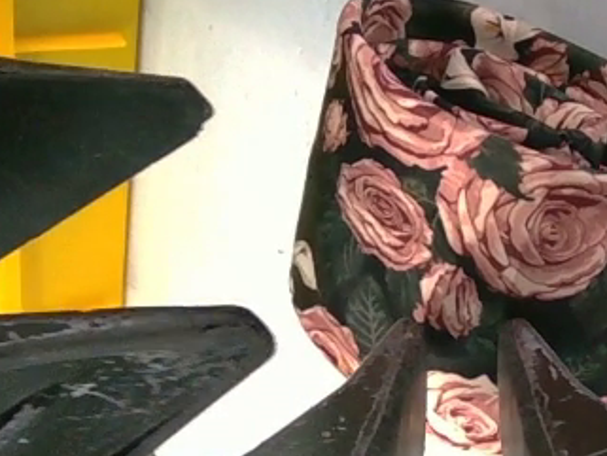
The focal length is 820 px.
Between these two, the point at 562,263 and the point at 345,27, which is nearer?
the point at 562,263

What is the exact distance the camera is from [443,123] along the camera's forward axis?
136 mm

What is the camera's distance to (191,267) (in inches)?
13.18

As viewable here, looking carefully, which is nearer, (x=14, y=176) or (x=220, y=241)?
(x=14, y=176)

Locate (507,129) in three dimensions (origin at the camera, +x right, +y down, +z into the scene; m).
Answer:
(0.034, -0.017, 0.134)

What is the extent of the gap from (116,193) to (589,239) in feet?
0.831

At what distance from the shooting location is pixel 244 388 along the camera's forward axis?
323 mm

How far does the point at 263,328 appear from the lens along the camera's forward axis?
151 millimetres

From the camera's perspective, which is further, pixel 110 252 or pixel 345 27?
pixel 110 252

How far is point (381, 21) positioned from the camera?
0.545ft

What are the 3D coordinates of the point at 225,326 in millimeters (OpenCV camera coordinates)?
(-13, 17, 146)

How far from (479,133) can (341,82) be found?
0.110 feet

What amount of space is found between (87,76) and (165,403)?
0.287 ft

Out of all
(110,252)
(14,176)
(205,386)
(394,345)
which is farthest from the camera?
(110,252)

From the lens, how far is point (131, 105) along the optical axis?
8.20 inches

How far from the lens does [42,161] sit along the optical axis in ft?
0.696

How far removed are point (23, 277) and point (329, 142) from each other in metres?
0.208

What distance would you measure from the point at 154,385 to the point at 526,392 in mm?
69

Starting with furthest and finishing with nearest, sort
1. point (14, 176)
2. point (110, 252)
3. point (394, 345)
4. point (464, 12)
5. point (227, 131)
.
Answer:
1. point (110, 252)
2. point (227, 131)
3. point (14, 176)
4. point (464, 12)
5. point (394, 345)

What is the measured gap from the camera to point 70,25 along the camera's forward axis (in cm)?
29.6

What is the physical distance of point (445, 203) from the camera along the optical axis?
0.138 meters

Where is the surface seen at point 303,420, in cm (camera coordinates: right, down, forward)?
(0.0, 2.3, 9.9)

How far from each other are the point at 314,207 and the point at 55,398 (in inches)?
2.31
